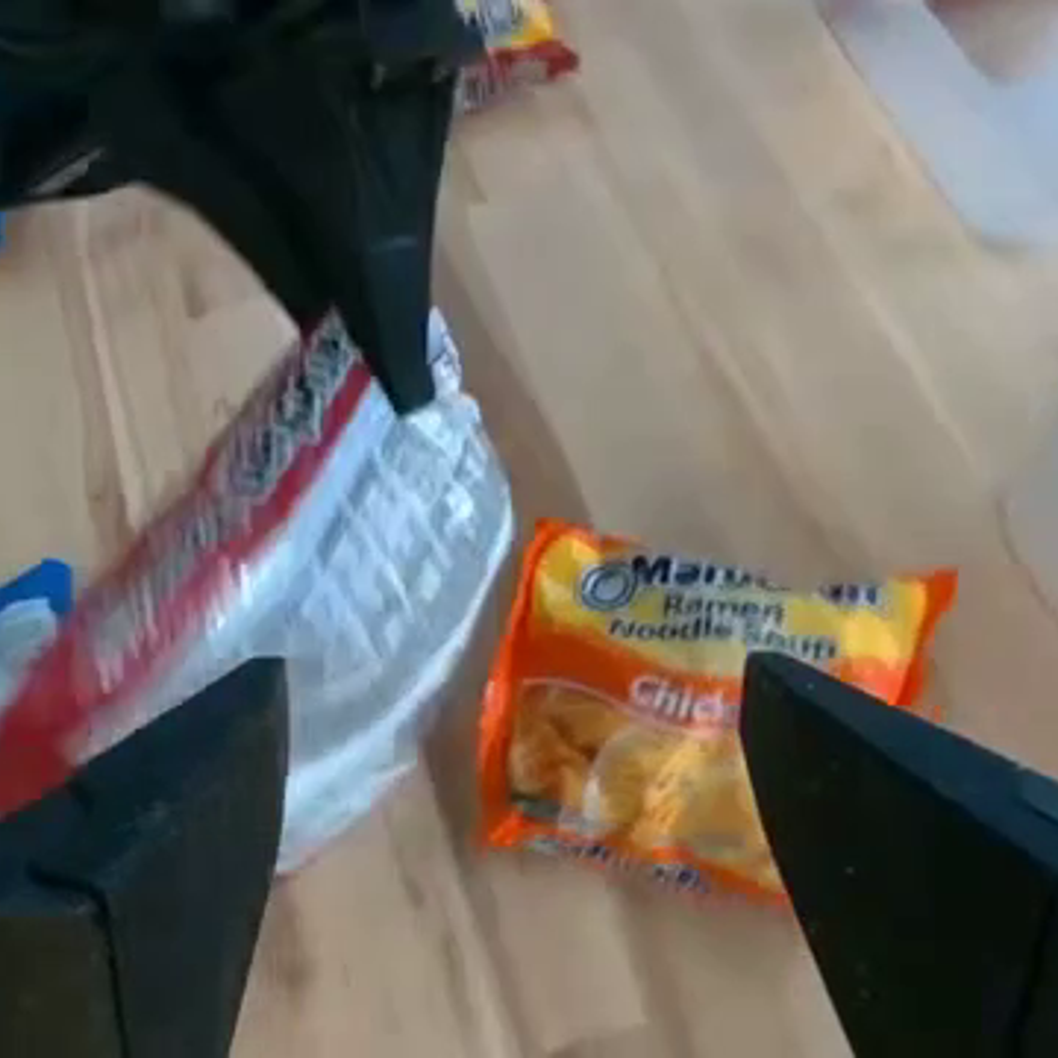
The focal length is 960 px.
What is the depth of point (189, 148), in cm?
19.4
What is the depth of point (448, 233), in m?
0.421
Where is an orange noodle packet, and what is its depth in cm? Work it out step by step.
Location: (712, 706)
Edge pixels: (672, 873), (735, 565)
Size in pixels = √((735 − 672)² + (873 − 565)²) = 314 px
Actual size ≈ 9.8 cm
Distance from the camera = focal length × actual size / size in pixels = 960 × 9.8 / 314 = 30.0 cm
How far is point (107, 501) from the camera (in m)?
0.398
